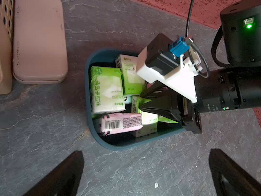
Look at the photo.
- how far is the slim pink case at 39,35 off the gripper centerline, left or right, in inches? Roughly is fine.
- Left: 7 inches.
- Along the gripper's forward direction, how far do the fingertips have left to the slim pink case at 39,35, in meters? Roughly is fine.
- 0.17 meters.
